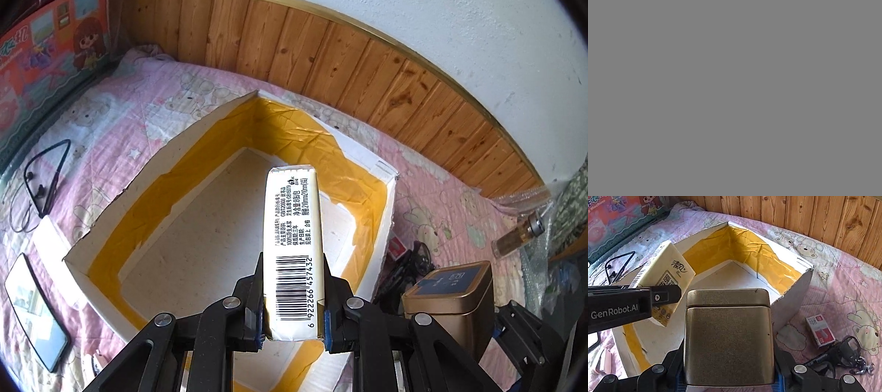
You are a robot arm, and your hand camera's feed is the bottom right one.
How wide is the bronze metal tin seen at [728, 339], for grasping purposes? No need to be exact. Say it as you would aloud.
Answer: Four centimetres
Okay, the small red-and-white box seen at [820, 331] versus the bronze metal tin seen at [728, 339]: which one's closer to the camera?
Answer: The bronze metal tin
